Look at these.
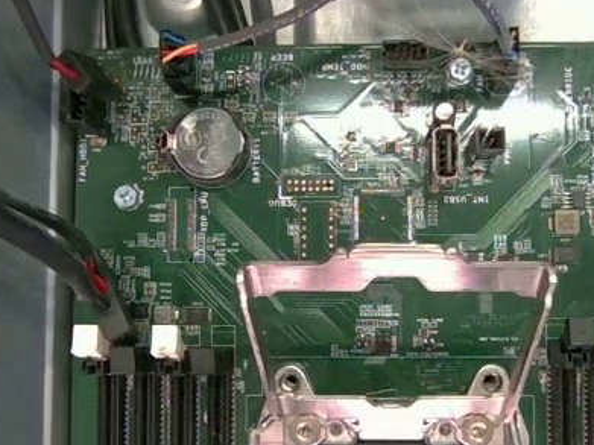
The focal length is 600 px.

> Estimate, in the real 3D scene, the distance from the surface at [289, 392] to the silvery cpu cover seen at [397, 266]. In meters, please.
0.046 meters
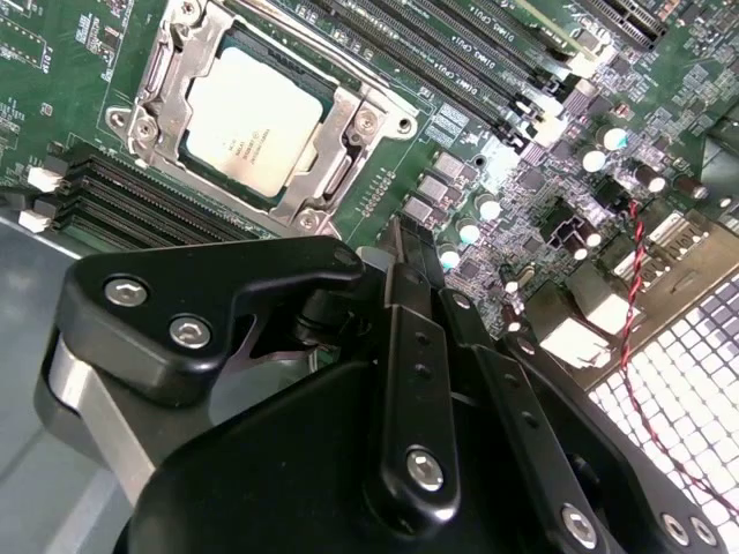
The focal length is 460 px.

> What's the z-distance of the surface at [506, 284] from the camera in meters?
0.188 meters or so.
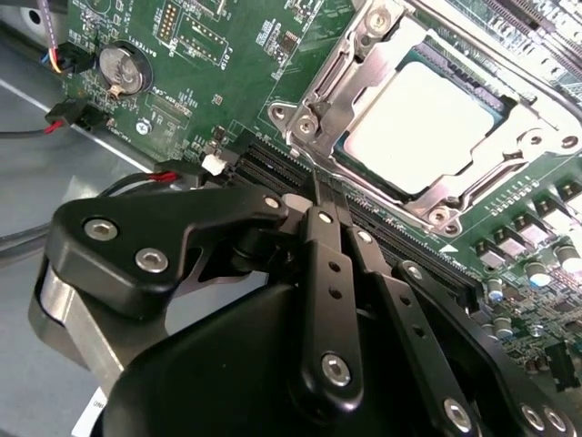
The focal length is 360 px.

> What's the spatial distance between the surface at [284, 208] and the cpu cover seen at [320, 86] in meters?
Estimated: 0.050 meters.
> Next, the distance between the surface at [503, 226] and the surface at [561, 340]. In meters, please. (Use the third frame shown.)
Somewhere around 0.090 meters.
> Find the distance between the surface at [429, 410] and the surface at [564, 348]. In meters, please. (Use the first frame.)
Estimated: 0.039 meters.
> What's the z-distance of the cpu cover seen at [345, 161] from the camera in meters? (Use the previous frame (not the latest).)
Roughly 0.171 meters from the viewpoint.
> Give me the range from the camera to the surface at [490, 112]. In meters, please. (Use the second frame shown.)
0.163 meters, roughly.
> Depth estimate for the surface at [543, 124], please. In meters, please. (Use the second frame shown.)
It's about 0.151 meters away.
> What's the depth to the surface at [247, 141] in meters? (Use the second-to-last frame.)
Close to 0.167 meters.
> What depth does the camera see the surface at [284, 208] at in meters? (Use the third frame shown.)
Approximately 0.118 meters.
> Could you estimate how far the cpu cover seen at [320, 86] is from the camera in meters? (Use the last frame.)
Around 0.134 meters.
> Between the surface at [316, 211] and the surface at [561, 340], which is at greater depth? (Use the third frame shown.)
The surface at [561, 340], I'd say.
